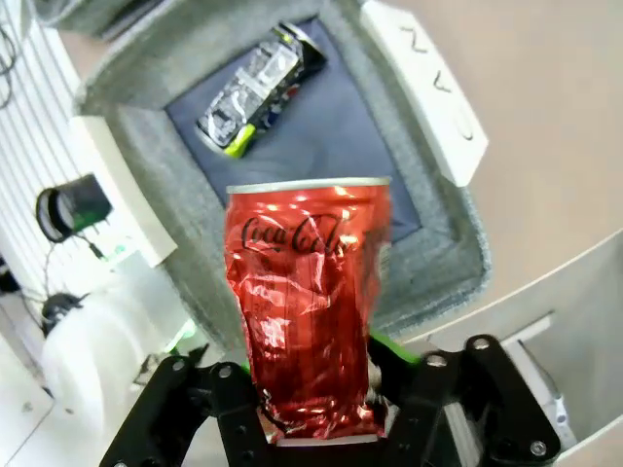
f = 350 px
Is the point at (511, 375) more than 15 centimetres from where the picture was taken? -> no
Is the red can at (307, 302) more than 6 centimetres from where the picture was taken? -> yes
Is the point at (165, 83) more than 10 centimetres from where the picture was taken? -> yes
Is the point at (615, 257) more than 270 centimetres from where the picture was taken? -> no
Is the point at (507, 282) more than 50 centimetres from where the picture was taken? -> no
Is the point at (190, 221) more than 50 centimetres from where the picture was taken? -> no
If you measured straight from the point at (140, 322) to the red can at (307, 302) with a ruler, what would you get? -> Roughly 34.9 centimetres in a straight line.
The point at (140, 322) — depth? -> 37.7 centimetres.
